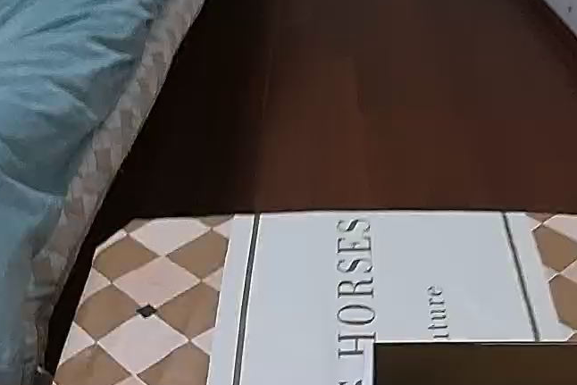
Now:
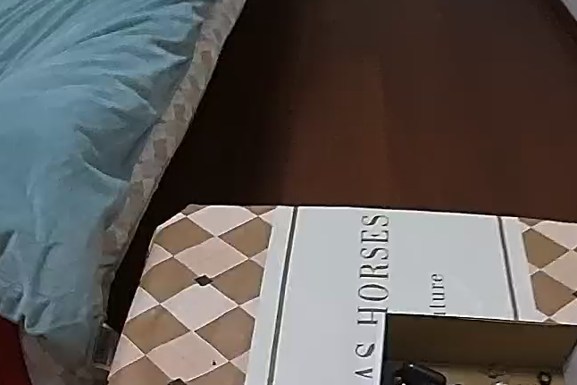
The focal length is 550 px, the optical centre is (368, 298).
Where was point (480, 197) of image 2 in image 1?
[470, 195]
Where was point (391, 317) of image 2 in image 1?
[381, 347]
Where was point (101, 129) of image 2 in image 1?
[25, 137]
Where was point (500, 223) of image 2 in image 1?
[505, 221]
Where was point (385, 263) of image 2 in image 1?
[368, 276]
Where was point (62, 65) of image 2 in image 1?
out of view
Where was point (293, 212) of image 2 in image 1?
[254, 221]
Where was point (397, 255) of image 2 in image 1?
[382, 266]
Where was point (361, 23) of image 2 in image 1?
[330, 26]
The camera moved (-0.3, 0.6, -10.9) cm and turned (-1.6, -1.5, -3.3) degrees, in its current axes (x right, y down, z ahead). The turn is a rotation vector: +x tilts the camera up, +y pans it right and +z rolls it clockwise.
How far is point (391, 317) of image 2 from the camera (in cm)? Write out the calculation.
Match in image 1: (381, 347)
Lens distortion: small
Without the rotation = (381, 347) rotated by (1.6, 1.5, 3.3) degrees = (393, 333)
Disparity in y = 333 - 317 = 16 px
Pixels from centre = 333 - 298 = 35 px
Depth = (focal length * move down - pixels from centre * move ahead) / disparity = (550 * 0.6 - 35 * (-10.9)) / 16 = (330 - (-381.5)) / 16 = 711.5 / 16 = 44.5 cm
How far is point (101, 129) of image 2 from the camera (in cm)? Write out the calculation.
Match in image 1: (25, 137)
Lens distortion: too large to triangulate
Estimated depth: about 53.2 cm
